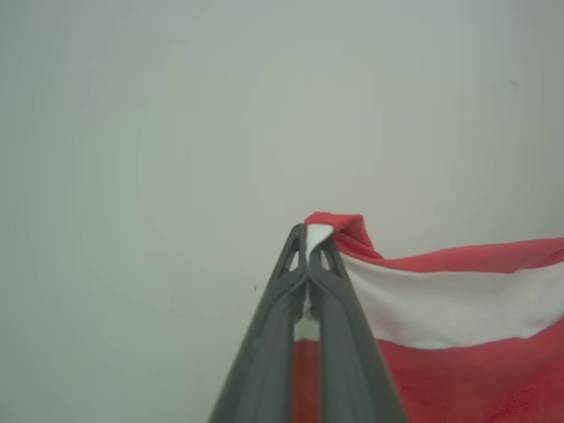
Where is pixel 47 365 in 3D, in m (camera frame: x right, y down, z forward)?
(-0.278, 0.183, 0.353)

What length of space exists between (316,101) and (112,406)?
512mm

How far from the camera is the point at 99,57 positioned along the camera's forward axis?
0.403 meters

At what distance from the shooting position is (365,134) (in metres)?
0.496

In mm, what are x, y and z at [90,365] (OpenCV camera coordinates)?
(-235, 190, 367)

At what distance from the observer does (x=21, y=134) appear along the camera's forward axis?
338 millimetres

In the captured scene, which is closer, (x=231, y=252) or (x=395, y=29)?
(x=231, y=252)

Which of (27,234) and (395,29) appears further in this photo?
(395,29)

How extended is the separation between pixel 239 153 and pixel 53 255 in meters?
0.257

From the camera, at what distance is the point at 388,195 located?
0.510 m

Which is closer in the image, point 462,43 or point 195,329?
point 195,329

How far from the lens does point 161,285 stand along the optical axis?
38.3cm

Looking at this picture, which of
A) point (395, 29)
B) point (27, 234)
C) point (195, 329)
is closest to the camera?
point (27, 234)

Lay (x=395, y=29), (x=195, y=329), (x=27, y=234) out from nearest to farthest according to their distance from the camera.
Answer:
(x=27, y=234)
(x=195, y=329)
(x=395, y=29)

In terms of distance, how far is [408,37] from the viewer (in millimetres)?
499

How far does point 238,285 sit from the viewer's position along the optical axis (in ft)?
1.346

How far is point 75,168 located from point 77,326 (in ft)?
0.611

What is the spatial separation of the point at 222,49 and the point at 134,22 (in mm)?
116

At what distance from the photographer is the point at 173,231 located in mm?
382

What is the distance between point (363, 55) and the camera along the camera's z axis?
48.5 cm

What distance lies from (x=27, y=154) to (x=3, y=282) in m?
0.144

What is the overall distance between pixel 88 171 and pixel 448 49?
0.586 metres

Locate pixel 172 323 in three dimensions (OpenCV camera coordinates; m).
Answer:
(-0.142, 0.146, 0.390)
